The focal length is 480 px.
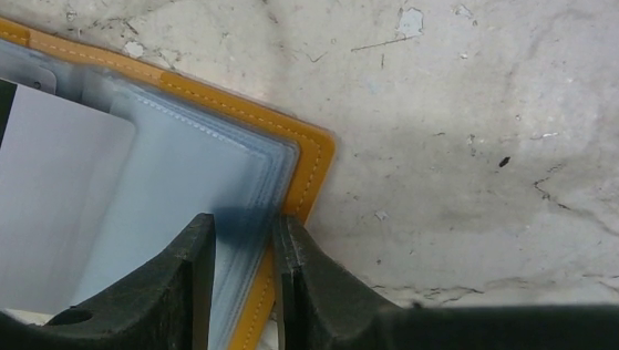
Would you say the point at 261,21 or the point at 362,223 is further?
the point at 362,223

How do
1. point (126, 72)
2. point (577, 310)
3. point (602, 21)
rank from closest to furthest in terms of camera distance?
point (577, 310)
point (602, 21)
point (126, 72)

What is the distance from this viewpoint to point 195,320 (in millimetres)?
100

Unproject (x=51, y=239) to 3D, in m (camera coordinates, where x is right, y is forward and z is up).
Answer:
(-0.087, 0.155, -0.022)

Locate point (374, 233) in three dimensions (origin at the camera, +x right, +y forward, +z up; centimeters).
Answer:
(2.1, 15.7, -1.9)

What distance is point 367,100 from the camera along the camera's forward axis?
0.141 m

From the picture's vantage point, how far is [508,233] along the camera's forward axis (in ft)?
0.494

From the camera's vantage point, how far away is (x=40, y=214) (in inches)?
5.85

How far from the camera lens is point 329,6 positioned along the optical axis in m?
0.132

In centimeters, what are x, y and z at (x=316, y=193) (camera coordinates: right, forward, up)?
(0.2, 15.2, -0.6)

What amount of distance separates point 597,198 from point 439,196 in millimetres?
43

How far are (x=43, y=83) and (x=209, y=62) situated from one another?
2.18 inches

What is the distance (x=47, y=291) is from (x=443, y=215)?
0.450ft

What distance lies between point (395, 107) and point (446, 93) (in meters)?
0.014

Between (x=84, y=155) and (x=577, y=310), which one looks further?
(x=84, y=155)

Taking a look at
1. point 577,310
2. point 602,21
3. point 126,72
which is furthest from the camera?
point 126,72

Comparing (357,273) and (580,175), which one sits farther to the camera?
(357,273)

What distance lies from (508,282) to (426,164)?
4.8cm

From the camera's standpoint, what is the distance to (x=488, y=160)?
0.468 ft

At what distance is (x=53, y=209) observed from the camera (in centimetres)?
15.0

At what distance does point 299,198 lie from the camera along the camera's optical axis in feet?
0.499

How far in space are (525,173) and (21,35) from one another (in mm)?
159

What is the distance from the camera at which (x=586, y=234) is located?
14.7 cm
